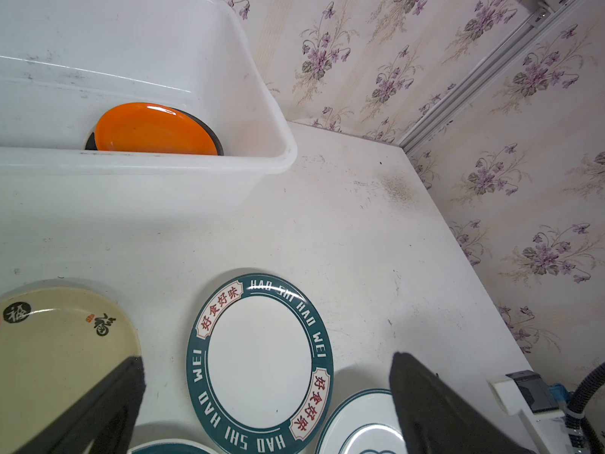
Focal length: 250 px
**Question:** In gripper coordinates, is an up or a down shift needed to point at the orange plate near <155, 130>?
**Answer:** In gripper coordinates, the vertical direction toward the orange plate near <155, 130> is up.

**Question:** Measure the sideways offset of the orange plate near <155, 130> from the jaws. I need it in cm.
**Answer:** 16.5 centimetres left to line up with the orange plate near <155, 130>.

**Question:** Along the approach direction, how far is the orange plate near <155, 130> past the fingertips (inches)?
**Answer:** 12.7 inches.

